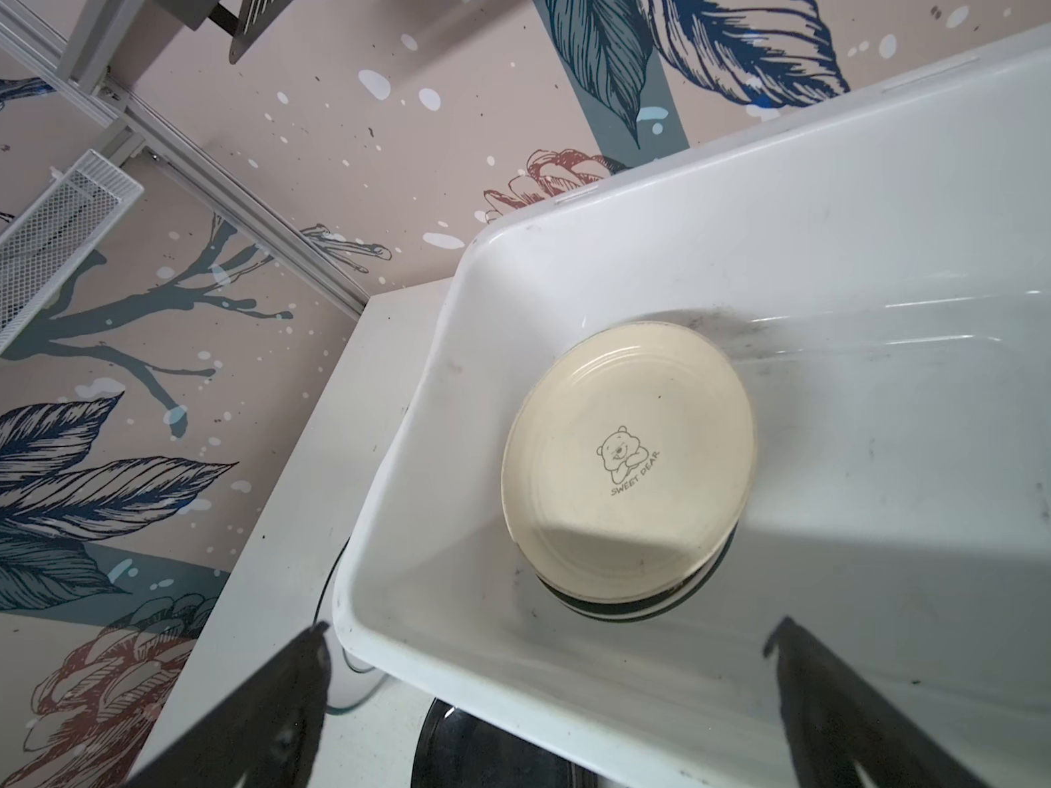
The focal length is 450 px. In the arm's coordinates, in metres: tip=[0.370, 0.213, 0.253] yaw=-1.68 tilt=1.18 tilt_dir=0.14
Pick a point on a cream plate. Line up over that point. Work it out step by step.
Cream plate: pixel (629, 455)
Where the gripper would land: (763, 711)
Gap right in the picture ~ -0.047 m
Gap up in the picture ~ 0.150 m
Picture right, in the arm's axes = (cos(yaw), sin(yaw)) = (cos(-1.68), sin(-1.68)) = (-0.109, -0.994)
Picture up, in the arm's axes = (-sin(yaw), cos(yaw)) = (0.994, -0.109)
Move = gap right * picture right + gap up * picture up = -0.047 * (-0.109, -0.994) + 0.150 * (0.994, -0.109) = (0.154, 0.030) m
Target = tip + move = (0.370, 0.213) + (0.154, 0.030) = (0.524, 0.243) m
Length of the move = sqrt(0.154**2 + 0.030**2) = 0.157 m
Already lined up (within 0.02 m)? 0.157 >= 0.02, so no
